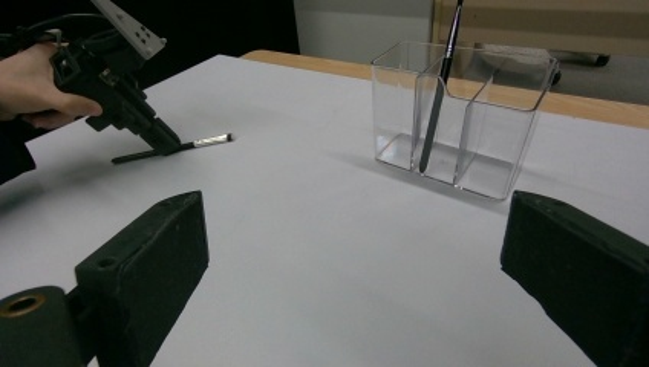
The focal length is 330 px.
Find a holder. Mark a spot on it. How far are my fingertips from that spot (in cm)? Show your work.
Where the fingertips would meet: at (349, 202), depth: about 11.2 cm
Holder: at (496, 87), depth: about 28.1 cm
Ahead = object depth - fingertip depth = 28.1 - 11.2 = 16.9 cm
Right of the fingertips: about 13.8 cm
Down from the fingertips: about -8.7 cm
Distance = sqrt(ahead^2 + right^2 + down^2) = sqrt(16.9^2 + 13.8^2 + (-8.7)^2) = 23.5 cm
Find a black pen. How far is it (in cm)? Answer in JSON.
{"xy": [447, 61], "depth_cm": 28.1}
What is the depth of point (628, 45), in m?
1.084
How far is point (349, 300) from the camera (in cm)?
22.6
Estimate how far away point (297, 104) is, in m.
0.460
